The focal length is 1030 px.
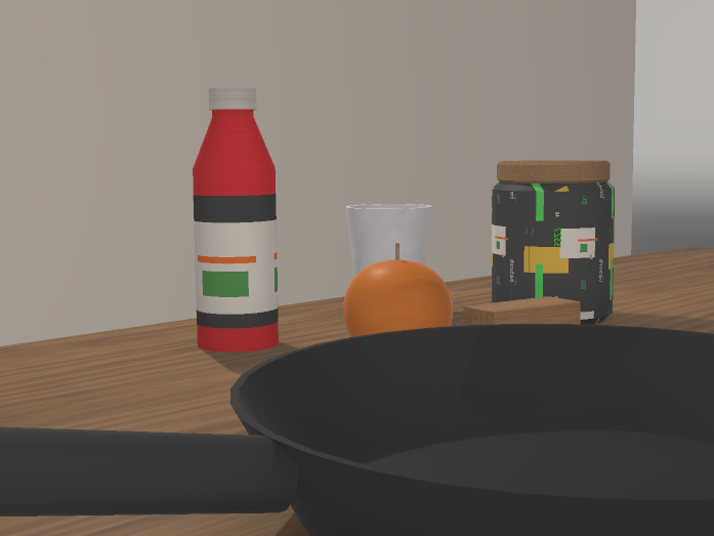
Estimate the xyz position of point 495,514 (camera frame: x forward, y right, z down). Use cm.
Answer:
(25.4, 3.4, 6.1)

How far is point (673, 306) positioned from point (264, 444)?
0.583 metres

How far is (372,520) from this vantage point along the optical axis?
0.279m

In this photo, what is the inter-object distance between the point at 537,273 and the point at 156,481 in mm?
483

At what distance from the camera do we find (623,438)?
17.16 inches

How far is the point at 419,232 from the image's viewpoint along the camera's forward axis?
759 millimetres

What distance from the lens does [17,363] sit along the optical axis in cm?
62.1

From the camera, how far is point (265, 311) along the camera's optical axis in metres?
0.653

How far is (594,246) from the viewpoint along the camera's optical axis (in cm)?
71.6

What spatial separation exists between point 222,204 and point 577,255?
0.249 m

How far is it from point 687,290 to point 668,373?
18.53 inches

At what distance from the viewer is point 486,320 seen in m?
0.630

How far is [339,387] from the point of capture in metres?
0.428

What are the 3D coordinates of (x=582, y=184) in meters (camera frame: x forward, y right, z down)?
(0.711, 0.156, -0.057)

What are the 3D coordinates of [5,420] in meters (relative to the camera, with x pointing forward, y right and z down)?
(0.490, -0.166, 0.072)

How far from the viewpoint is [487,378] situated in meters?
0.464

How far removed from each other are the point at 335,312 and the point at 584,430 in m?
0.371

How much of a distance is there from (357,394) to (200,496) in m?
0.162
